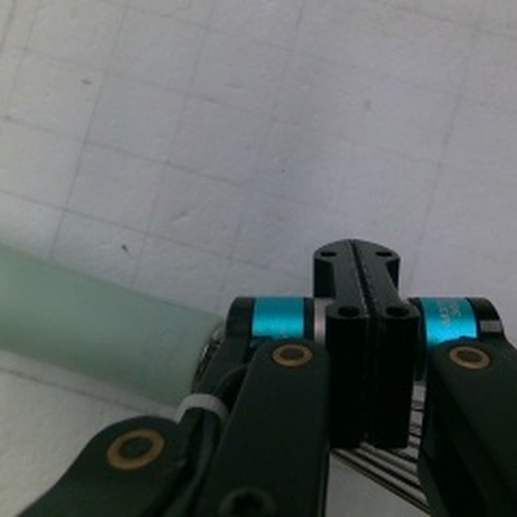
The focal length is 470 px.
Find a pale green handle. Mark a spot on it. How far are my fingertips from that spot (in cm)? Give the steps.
Where the fingertips would meet: at (345, 289), depth ≈ 11.4 cm
Pale green handle: at (11, 296), depth ≈ 11.6 cm
Ahead = object depth - fingertip depth = 11.6 - 11.4 = 0.2 cm
Right of the fingertips ≈ -8.3 cm
Down from the fingertips ≈ 0.2 cm
Straight-line distance = √(ahead² + right² + down²) = √(0.2² + (-8.3)² + 0.2²) = 8.3 cm
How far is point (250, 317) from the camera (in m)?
0.078
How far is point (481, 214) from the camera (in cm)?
12.2
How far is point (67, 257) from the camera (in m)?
0.123
